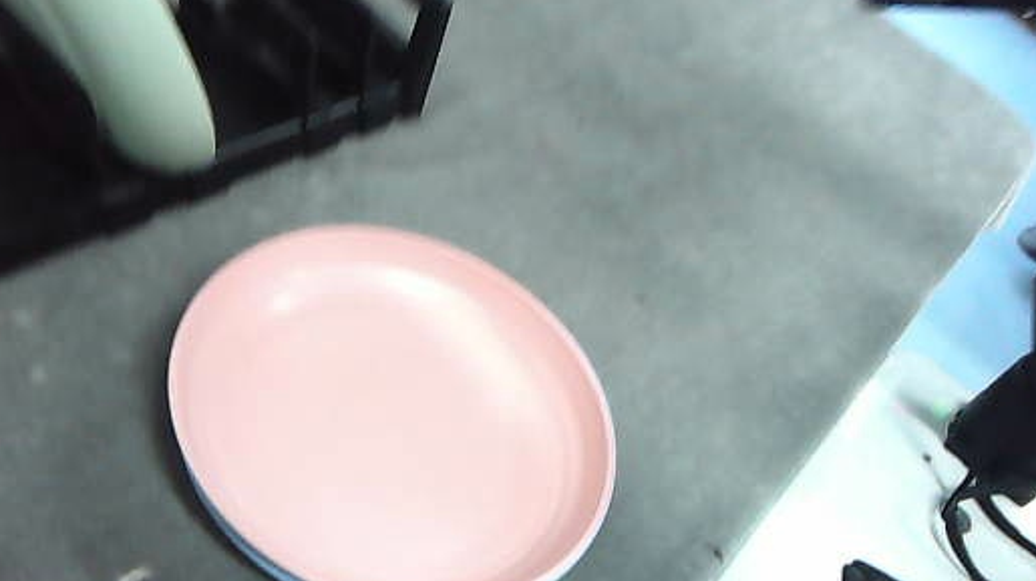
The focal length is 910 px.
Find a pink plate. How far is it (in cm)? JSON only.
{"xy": [395, 425], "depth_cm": 42.9}
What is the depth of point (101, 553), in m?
0.361
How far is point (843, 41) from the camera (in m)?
0.828
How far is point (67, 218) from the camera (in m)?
0.430
